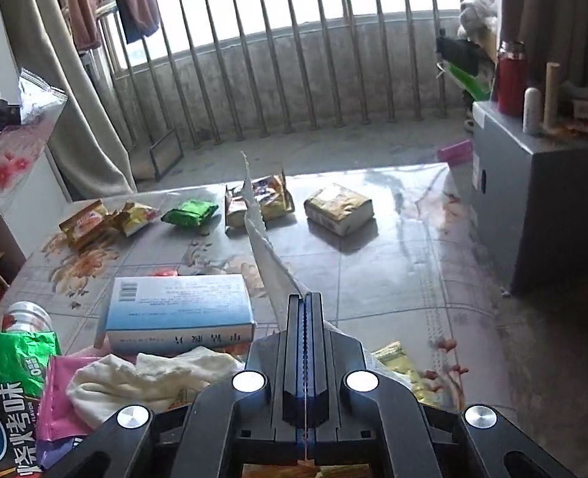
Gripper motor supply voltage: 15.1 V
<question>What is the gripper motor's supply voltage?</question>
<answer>15.1 V</answer>
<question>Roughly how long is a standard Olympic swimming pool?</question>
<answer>A standard Olympic swimming pool is 50 metres long.</answer>
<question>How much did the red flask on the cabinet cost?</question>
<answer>I can't tell what the flask cost from a photo.</answer>
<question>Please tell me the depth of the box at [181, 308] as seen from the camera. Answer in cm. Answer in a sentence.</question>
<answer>The distance from the camera to the box at [181, 308] is 31.9 cm.</answer>
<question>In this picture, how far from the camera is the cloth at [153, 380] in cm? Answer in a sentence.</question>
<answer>The depth at the cloth at [153, 380] is 24.2 cm.</answer>
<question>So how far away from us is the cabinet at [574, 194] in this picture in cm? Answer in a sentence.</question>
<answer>From where the picture was taken, the cabinet at [574, 194] is about 66.7 cm away.</answer>
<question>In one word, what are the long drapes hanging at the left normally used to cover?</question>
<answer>Windows</answer>
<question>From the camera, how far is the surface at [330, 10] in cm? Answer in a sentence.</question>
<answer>The surface at [330, 10] lies at roughly 166.9 cm from the camera.</answer>
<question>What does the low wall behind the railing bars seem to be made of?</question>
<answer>It seems to be made of concrete.</answer>
